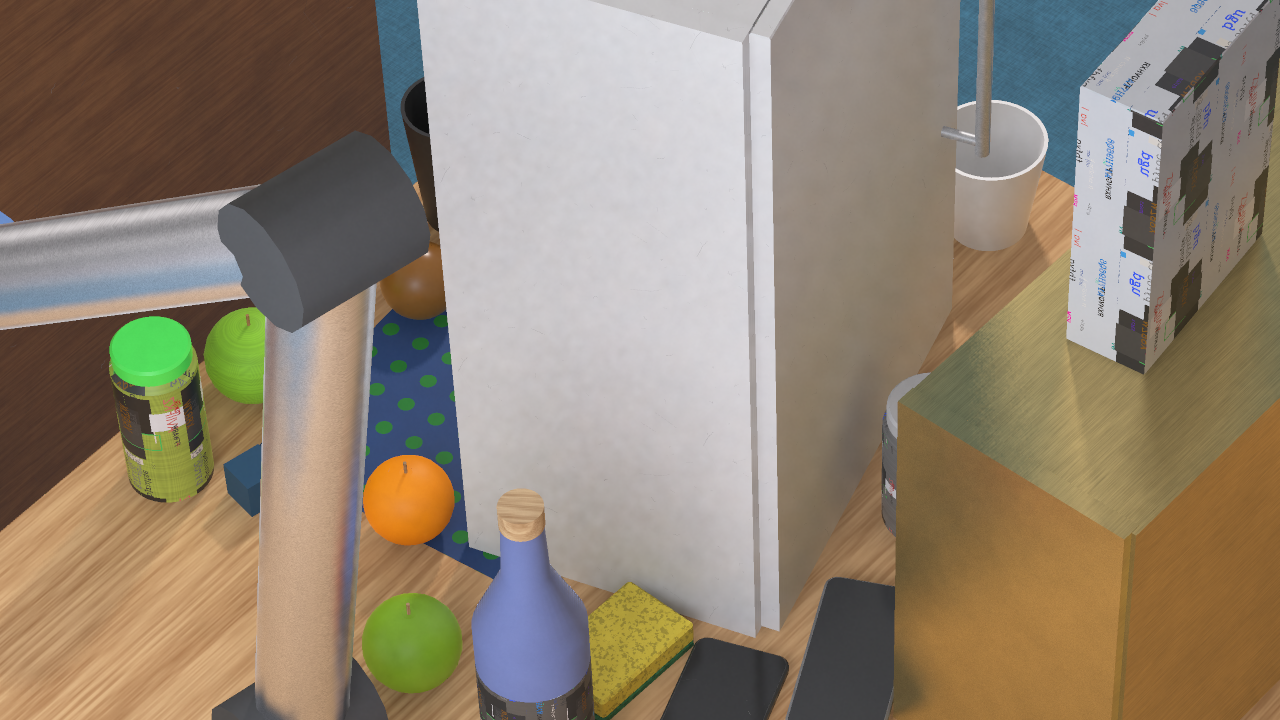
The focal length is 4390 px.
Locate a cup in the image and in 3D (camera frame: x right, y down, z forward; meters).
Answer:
(998, 177), at (0.266, -0.135, 3.255)

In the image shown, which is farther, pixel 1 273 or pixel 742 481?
pixel 742 481

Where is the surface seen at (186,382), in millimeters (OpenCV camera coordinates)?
(-320, 16, 3098)

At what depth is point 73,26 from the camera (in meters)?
3.562

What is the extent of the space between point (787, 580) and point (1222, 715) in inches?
12.40

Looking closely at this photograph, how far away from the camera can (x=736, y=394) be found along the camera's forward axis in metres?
2.897

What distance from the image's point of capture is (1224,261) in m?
2.837

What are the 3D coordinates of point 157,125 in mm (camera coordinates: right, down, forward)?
(-409, -199, 3720)

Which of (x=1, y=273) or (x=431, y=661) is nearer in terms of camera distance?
(x=1, y=273)

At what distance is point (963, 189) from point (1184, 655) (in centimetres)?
52.6

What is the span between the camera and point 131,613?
3.112 metres

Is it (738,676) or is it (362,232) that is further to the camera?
(738,676)

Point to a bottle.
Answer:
[530,627]

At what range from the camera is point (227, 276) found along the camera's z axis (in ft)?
8.020

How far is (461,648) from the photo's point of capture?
304.0 cm

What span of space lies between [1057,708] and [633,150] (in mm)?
466

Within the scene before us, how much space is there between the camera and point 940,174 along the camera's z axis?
123.52 inches

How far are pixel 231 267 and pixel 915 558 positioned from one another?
2.070 ft

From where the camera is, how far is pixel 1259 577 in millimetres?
2909
